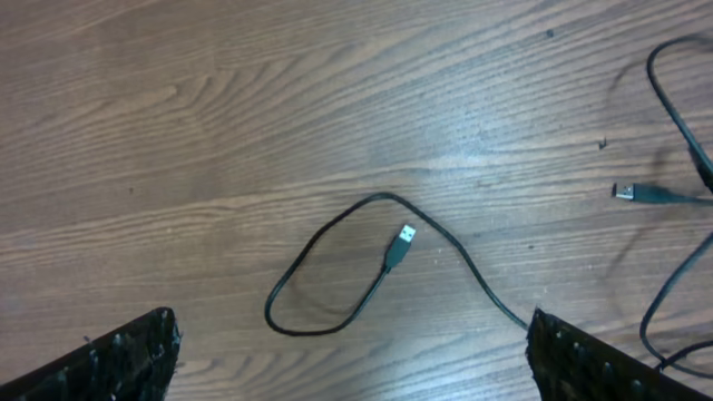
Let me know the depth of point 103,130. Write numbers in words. Thirty-eight centimetres
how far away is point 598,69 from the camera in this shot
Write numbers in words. Thirty-one centimetres
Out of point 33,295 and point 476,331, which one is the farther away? Point 33,295
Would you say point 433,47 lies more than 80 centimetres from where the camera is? No
